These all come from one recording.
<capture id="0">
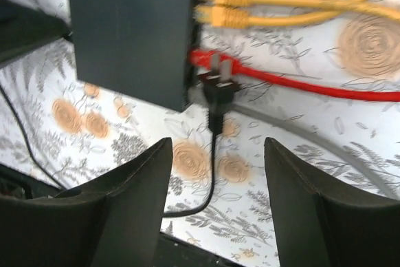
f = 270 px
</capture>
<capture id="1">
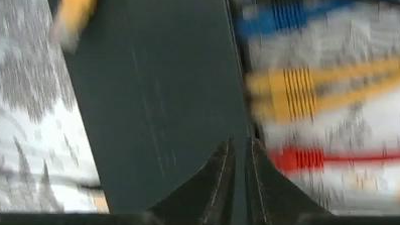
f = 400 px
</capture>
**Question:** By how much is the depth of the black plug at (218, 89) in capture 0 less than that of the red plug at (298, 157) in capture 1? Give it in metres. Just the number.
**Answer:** 0.047

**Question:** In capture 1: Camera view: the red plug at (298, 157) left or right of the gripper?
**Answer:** right

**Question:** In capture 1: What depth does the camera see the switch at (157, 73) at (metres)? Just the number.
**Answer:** 0.205

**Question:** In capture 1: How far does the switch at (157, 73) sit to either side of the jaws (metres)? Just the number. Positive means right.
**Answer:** -0.043

